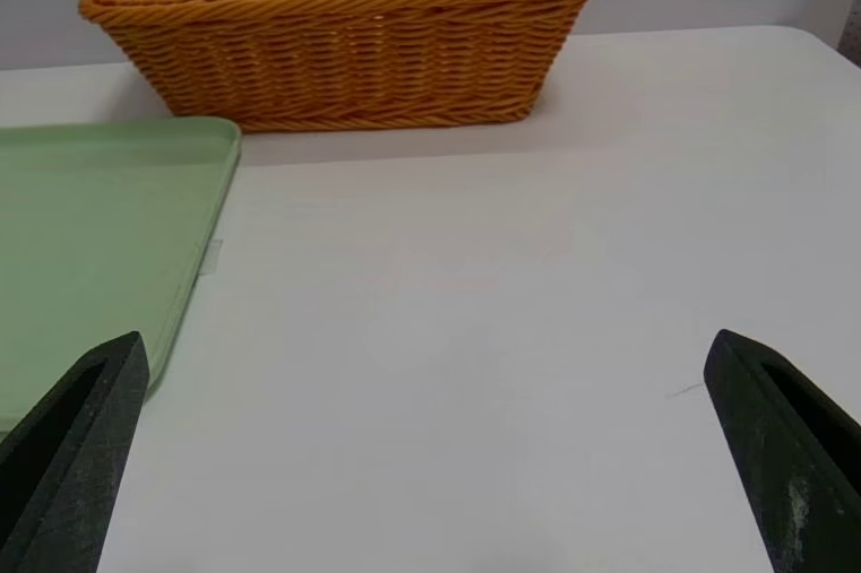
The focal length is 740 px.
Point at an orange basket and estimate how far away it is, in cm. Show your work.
Position in the image: (282, 52)
Endpoints: (126, 53), (557, 53)
Size in pixels = 557 − 126 = 431 px
Actual size ≈ 24.5 cm
Depth = focal length × actual size / size in pixels = 740 × 24.5 / 431 = 42.1 cm
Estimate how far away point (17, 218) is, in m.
0.395
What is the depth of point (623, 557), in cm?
21.8
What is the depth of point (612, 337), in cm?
29.4
